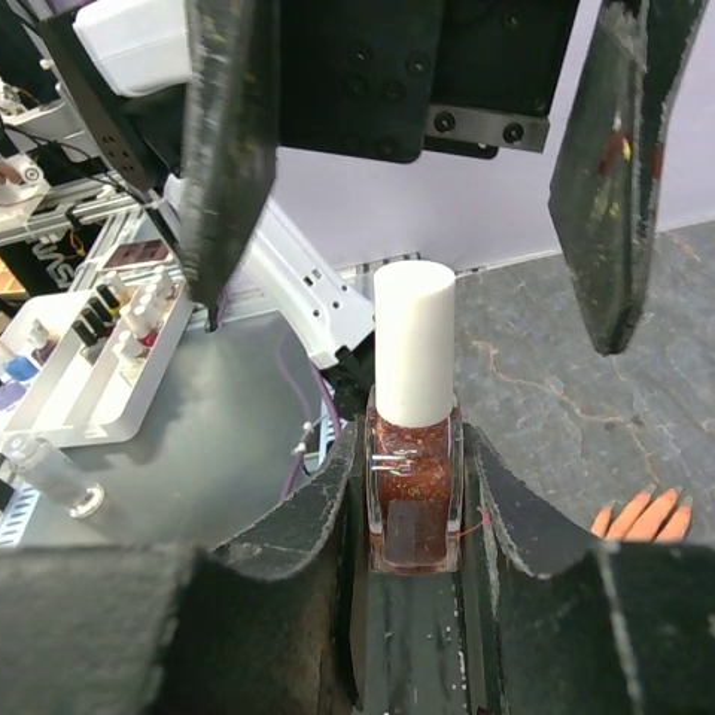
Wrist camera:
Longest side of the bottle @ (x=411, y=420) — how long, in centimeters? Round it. 6 centimeters
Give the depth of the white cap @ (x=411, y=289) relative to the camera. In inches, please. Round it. 4 inches
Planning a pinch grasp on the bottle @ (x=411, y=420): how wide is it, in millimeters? 20 millimeters
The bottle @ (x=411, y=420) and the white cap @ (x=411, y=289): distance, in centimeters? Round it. 3 centimeters
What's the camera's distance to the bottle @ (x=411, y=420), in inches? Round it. 5 inches
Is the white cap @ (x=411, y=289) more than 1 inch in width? No
